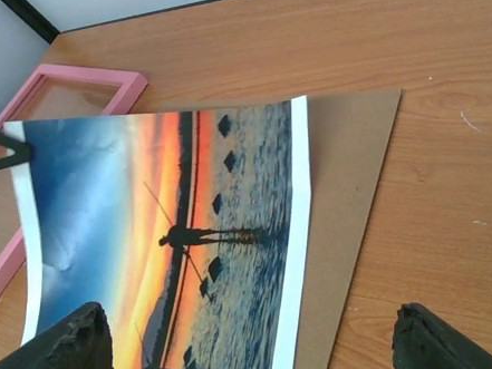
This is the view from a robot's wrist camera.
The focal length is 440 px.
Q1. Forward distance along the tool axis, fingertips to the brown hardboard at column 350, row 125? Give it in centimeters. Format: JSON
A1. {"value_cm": 29.7}

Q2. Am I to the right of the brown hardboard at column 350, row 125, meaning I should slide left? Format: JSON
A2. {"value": false}

